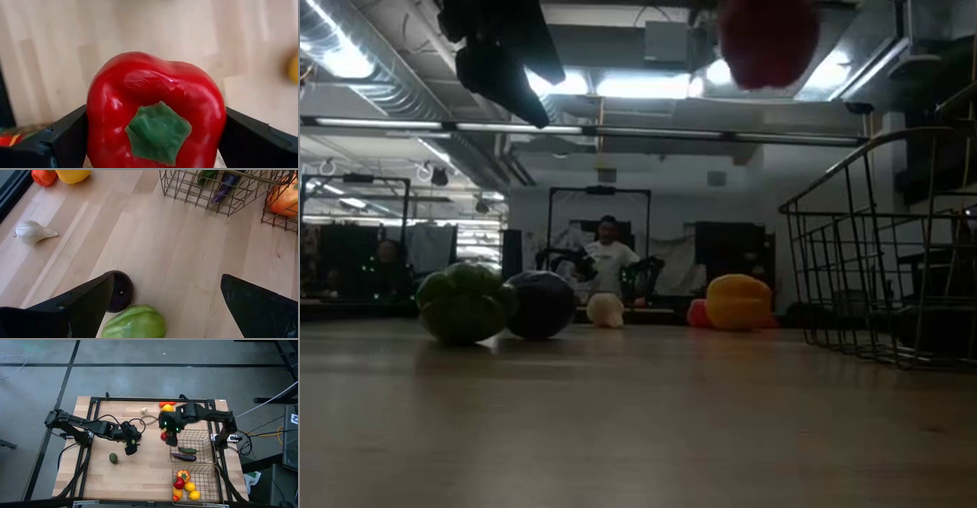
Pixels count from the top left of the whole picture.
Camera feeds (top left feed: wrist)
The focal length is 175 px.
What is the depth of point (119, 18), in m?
0.354
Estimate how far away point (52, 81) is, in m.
0.388
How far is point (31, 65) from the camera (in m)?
0.389
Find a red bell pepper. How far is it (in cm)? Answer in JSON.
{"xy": [156, 118], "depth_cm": 8.1}
